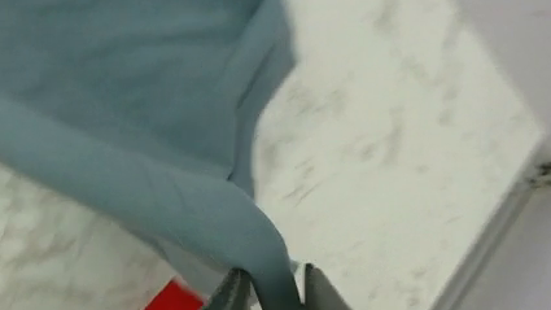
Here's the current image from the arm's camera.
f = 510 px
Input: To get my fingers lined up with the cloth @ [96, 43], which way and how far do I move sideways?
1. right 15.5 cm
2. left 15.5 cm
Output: 2
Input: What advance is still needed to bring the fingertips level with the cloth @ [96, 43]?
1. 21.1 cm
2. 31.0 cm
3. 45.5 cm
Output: 2
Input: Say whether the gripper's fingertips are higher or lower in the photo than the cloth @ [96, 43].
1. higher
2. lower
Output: 2
